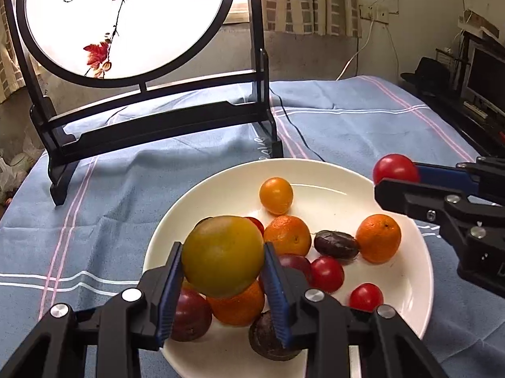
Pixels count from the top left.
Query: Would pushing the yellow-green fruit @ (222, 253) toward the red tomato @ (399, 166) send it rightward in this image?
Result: yes
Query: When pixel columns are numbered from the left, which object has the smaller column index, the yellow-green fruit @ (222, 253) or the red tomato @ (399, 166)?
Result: the yellow-green fruit
